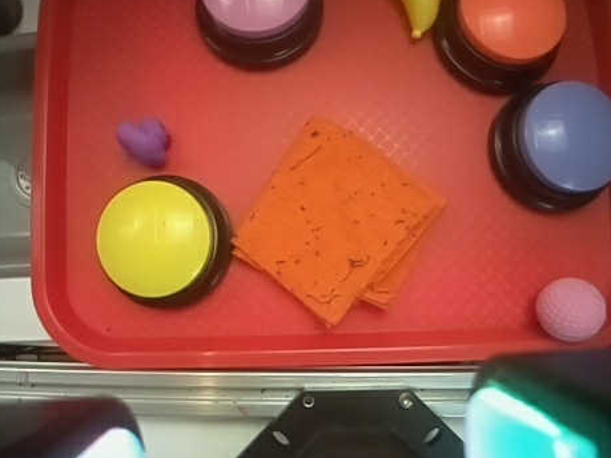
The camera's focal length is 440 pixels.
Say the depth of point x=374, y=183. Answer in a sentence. Point x=374, y=183 lies at roughly 30 centimetres from the camera.
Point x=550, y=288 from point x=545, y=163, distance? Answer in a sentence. Measured in 3D, the distance from point x=550, y=288 to point x=545, y=163 is 9 centimetres.
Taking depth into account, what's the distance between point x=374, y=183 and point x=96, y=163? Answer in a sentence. From point x=374, y=183 to point x=96, y=163 it is 20 centimetres.
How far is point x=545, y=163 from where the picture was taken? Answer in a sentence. In camera coordinates, point x=545, y=163 has a depth of 29 centimetres.
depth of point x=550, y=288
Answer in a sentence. Relative to the camera, point x=550, y=288 sits at a depth of 30 centimetres.
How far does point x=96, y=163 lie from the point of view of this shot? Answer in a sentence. Point x=96, y=163 is at a depth of 32 centimetres.
